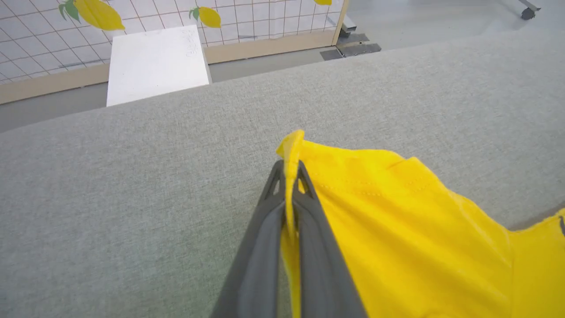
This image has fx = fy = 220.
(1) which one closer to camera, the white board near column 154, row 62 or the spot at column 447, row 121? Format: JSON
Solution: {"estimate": "spot at column 447, row 121"}
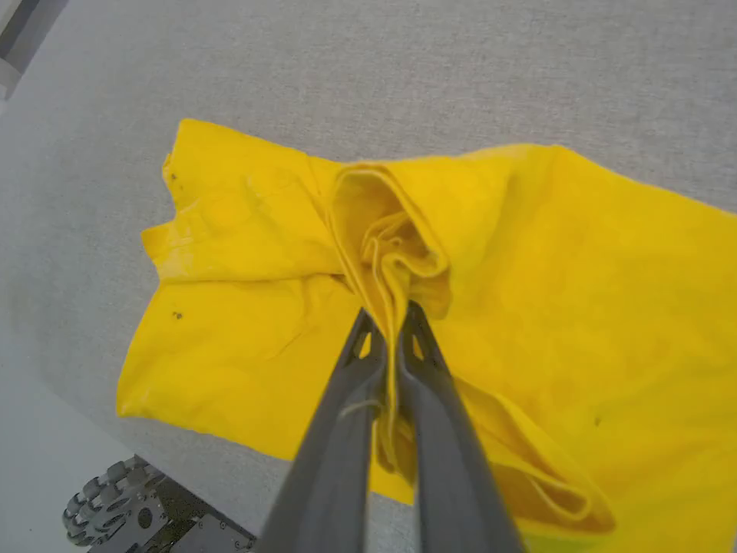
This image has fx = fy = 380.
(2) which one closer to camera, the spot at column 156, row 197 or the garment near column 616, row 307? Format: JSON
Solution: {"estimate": "garment near column 616, row 307"}
